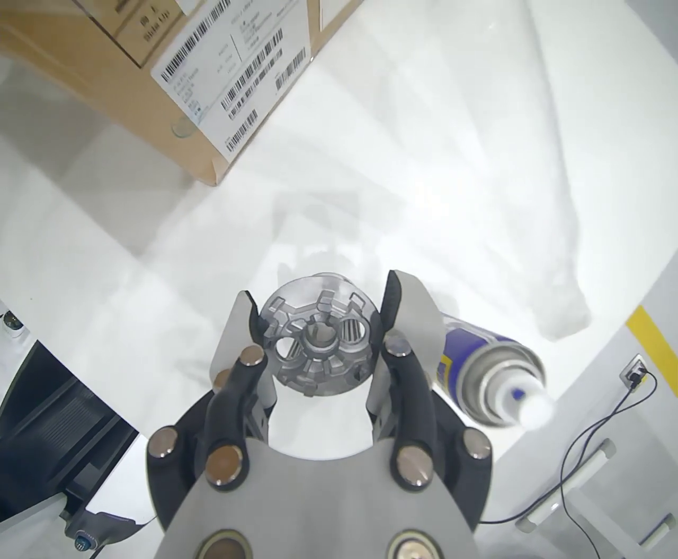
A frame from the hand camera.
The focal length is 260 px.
Depth-wise, the white nozzle @ [514, 399] or the surface at [94, 503]: which comes first? Use a full sentence. Answer: Of the two, the white nozzle @ [514, 399] and the surface at [94, 503], the one nearest the camera is the white nozzle @ [514, 399].
Given 30 cm, is the surface at [303, 348] nearer the camera than that? True or false? Answer: true
If you stretched a string from the grey cast metal hub @ [318, 339] straight to the white nozzle @ [514, 399], how long would it be? Use a full sentence. Answer: Going straight from the grey cast metal hub @ [318, 339] to the white nozzle @ [514, 399] covers 8.3 cm.
Guess how far the grey cast metal hub @ [318, 339] is from the lens. Use a full sentence. Answer: The depth of the grey cast metal hub @ [318, 339] is 10.2 cm.
the depth at the surface at [133, 310]? Use a full sentence. Answer: The depth of the surface at [133, 310] is 21.6 cm.
